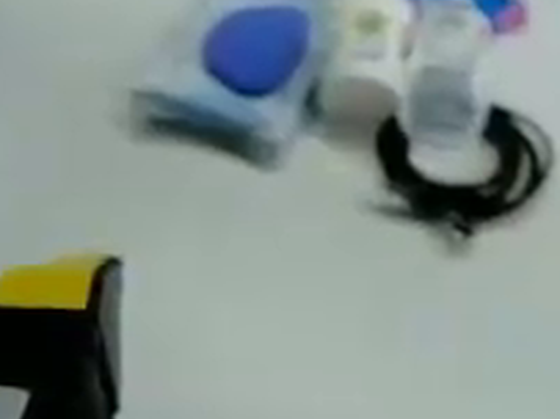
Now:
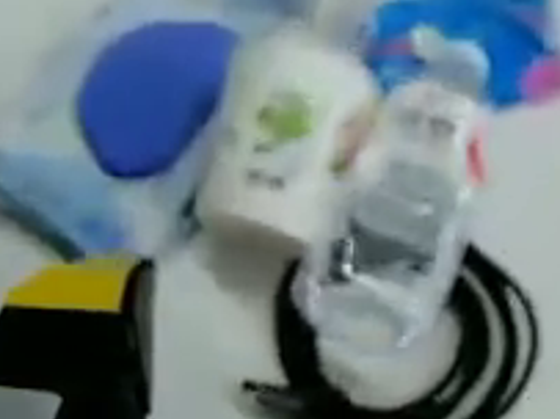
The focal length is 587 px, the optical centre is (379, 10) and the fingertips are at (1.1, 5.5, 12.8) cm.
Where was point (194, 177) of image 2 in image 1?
[308, 81]
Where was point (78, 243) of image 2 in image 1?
[241, 123]
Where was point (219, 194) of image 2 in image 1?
[339, 69]
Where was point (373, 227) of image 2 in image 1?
[429, 94]
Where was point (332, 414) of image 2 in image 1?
[430, 198]
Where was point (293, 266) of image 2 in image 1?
[388, 119]
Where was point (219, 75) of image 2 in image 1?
[301, 32]
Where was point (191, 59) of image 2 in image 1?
[277, 25]
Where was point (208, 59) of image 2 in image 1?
[289, 25]
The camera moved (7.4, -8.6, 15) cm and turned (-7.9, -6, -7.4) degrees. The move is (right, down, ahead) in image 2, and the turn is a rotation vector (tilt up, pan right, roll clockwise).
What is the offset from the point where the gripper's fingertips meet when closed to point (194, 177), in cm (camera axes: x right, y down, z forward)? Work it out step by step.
Same point in image 1: (308, 81)
Lens distortion: large, but it mostly cancels out here
Corrected for the turn = (308, 81) rotated by (7.9, 6, 7.4) degrees = (367, -6)
Shift in y = -6 - 177 = -183 px
Pixels from centre = -6 - 10 = -16 px
Depth = (focal length · move down - pixels from centre · move ahead) / shift = (587 · (-8.6) - (-16) · 15) / (-183) = (-5048.2 - (-240)) / (-183) = -4808.2 / (-183) = 26.3 cm
Right of the camera ≈ -8.8 cm
Down from the camera ≈ 8.0 cm
From the fingertips = (right, down, depth) - fingertips = (-8.8, 8.0, 26.3) - (1.1, 5.5, 12.8) = (-9.9, 2.5, 13.5) cm
Would the fingertips close on that exact spot? no
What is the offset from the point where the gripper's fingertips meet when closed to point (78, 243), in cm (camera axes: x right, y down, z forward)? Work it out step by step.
Same point in image 1: (241, 123)
Lens distortion: too large to triangulate
Depth by eye ≈ 21.0 cm
Right of the camera ≈ -12.7 cm
Down from the camera ≈ 9.9 cm
From the fingertips = (right, down, depth) - fingertips = (-12.7, 9.9, 21.0) - (1.1, 5.5, 12.8) = (-13.8, 4.4, 8.2) cm
Would the fingertips close on that exact spot? no
